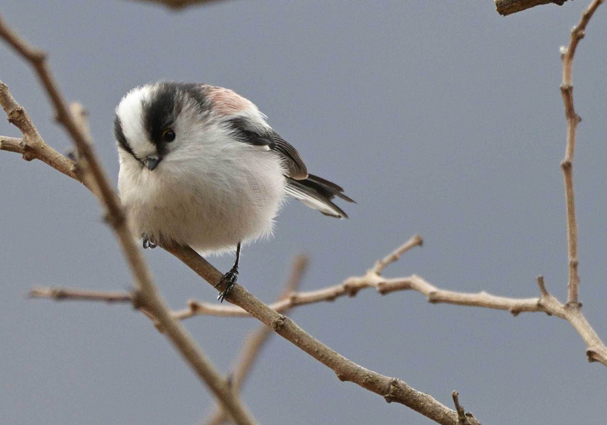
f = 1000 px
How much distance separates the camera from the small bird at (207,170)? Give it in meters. approximately 0.314m
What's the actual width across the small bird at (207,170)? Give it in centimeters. approximately 5.2cm
